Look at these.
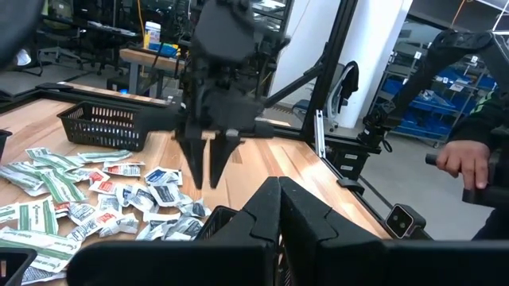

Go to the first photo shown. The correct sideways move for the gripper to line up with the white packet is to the left.
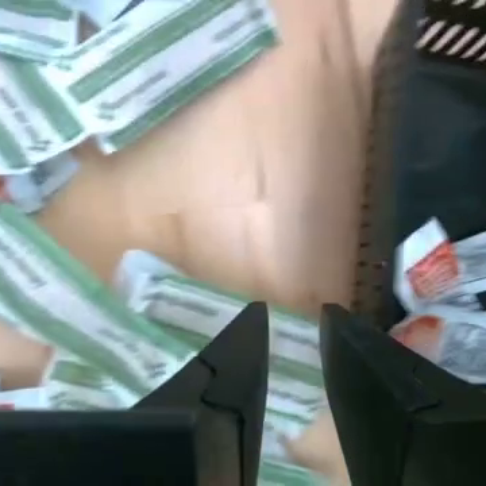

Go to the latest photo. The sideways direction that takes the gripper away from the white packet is left.
